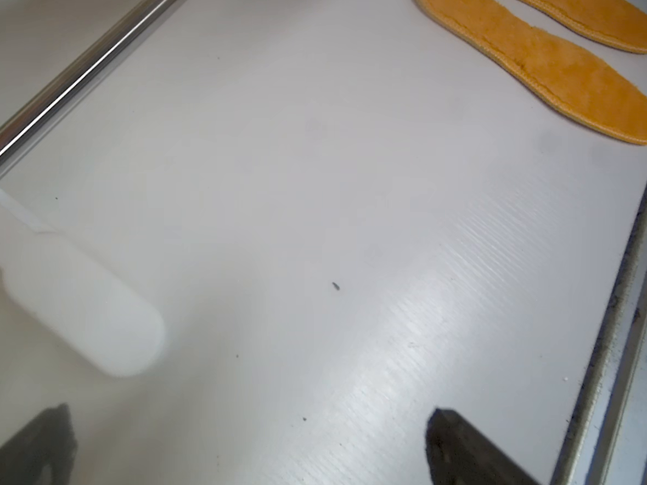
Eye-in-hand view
Question: Camera-to-point [605, 10] range?
[A] 8.3cm
[B] 39.6cm
[C] 18.1cm
Answer: B

Question: Depth-wise, point [626, 273] or point [16, 74]: which comes first?
[A] point [16, 74]
[B] point [626, 273]
Answer: A

Question: Which of point [161, 20] and point [473, 86] is at the front, depth-wise?
[A] point [161, 20]
[B] point [473, 86]
Answer: A

Question: Camera distance of point [90, 101]?
[A] 11.0cm
[B] 20.1cm
[C] 6.0cm
Answer: B

Question: Work out how far point [168, 71] is from the camera's viewpoint.
[A] 102.0cm
[B] 22.5cm
[C] 10.6cm
[D] 47.9cm
Answer: B

